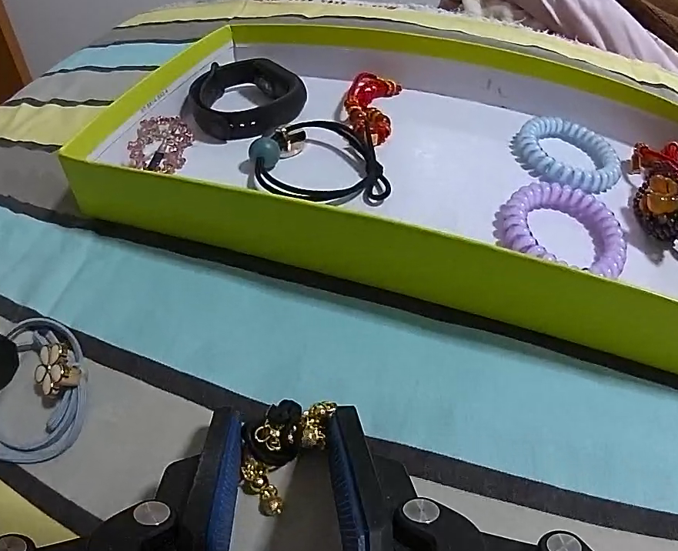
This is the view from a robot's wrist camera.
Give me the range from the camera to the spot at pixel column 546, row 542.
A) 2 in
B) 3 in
B) 3 in
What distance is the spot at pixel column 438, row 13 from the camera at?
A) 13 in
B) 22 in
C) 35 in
A) 13 in
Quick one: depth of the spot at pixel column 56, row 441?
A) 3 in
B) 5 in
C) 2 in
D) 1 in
B) 5 in
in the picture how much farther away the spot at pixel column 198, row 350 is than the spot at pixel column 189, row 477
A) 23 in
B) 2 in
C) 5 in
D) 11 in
B) 2 in
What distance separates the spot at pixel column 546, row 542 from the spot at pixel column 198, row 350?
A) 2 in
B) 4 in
B) 4 in
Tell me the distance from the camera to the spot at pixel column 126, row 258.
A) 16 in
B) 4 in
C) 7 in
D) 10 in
C) 7 in
